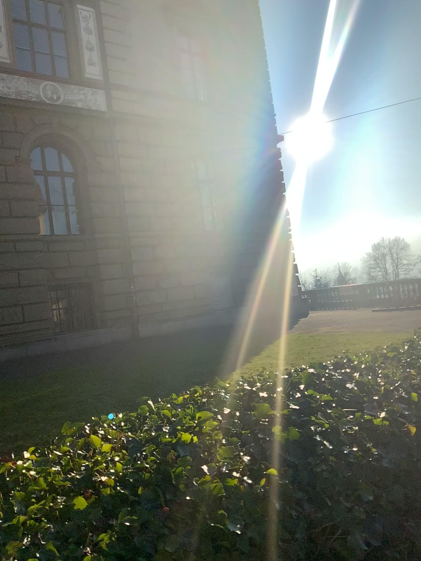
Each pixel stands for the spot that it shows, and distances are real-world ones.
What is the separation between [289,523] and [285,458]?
0.21m

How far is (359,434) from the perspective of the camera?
58.3 inches

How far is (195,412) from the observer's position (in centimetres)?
168

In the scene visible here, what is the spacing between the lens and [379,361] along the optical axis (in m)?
2.14

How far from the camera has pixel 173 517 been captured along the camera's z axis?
41.8 inches

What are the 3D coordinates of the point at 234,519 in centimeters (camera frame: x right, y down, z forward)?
(6, 58, 110)

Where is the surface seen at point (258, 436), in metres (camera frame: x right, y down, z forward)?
(0.16, 0.51, 1.47)

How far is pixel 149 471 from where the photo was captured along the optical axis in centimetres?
121

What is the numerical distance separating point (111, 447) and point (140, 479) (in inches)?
9.9

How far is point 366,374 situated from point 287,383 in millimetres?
355

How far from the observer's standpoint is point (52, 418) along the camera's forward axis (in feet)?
14.2

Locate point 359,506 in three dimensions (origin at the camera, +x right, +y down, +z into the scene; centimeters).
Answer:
(40, 61, 122)

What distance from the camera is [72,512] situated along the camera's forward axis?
1.03 meters

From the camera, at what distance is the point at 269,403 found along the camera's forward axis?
5.59 ft

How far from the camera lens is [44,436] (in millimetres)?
3848
